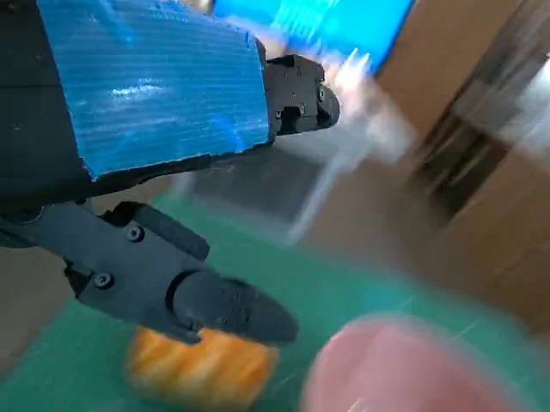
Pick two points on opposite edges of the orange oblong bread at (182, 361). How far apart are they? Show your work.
Actual span ≈ 10.7 cm
Endpoints: (132, 346), (263, 386)
Apparent span = √((263 − 132)² + (386 − 346)²) = 137 px
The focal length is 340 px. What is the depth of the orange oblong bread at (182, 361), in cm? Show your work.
Depth = focal length × actual span / apparent span = 340 × 10.7 / 137 = 26.6 cm
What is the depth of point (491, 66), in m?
2.552
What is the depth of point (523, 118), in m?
2.100
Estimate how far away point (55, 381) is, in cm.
23.9
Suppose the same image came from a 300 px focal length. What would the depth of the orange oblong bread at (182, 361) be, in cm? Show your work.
Depth = focal length × actual span / apparent span = 300 × 10.7 / 137 = 23.4 cm
